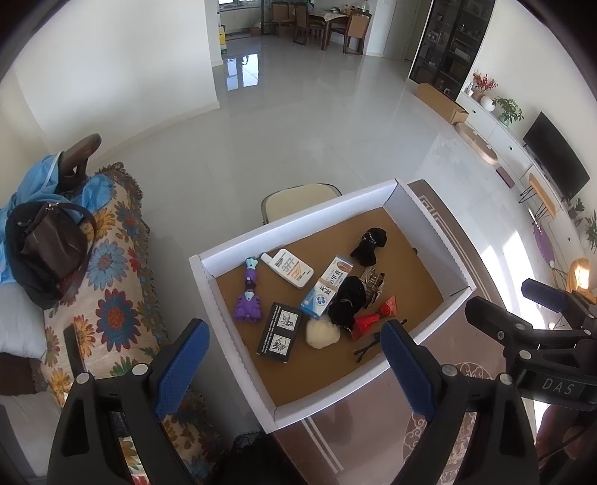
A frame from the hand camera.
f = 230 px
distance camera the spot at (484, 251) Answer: 113.8 centimetres.
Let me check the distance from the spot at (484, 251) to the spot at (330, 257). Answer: 136.0 centimetres.
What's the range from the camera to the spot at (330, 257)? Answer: 49.8 centimetres.
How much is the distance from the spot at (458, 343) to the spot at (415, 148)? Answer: 164.7 centimetres.
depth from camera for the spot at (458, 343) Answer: 42.8 centimetres.
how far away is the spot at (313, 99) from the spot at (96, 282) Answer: 206.8 centimetres.
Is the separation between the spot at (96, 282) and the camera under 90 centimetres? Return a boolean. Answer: True
